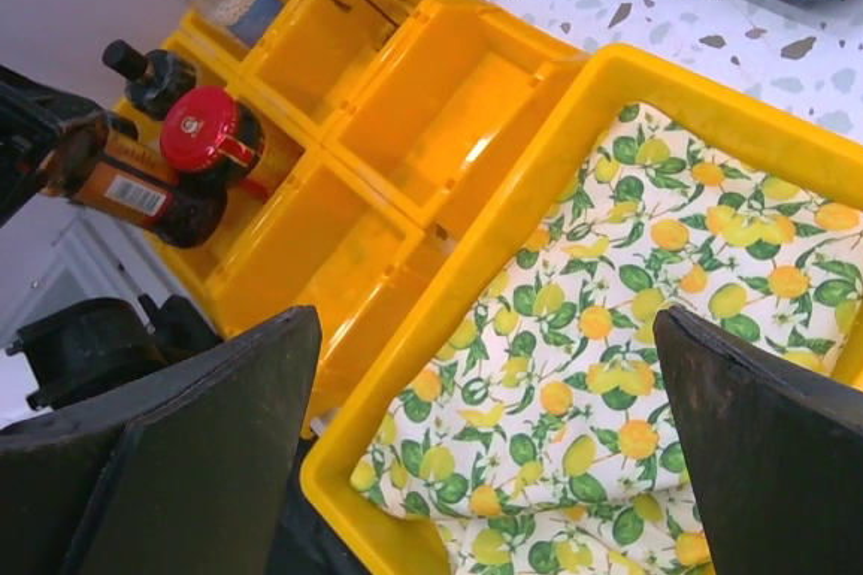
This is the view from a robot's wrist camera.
Tell me how wide the red-lidded round jar is. (Unit: inches) Format: JSON

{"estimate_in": 2.3}

How far apart, point to point, are the red-lidded round jar at pixel (214, 139) and the lemon-print cloth at pixel (529, 441), in inches? Format: JSON

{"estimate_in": 11.5}

Please tell me the depth of the yellow plastic compartment tray at pixel (765, 136) as seen from the camera. (Unit: inches) Format: JSON

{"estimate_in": 14.2}

